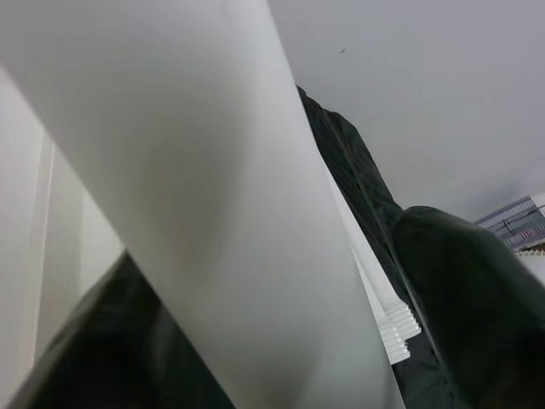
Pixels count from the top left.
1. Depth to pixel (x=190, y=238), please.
~6.9 cm.
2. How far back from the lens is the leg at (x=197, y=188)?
~7.0 cm.
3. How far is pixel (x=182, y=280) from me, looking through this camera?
~6.8 cm.
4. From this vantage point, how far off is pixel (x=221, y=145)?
~7.2 cm.
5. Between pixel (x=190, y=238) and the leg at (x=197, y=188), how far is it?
~1.0 cm.
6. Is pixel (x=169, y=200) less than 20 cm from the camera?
Yes.
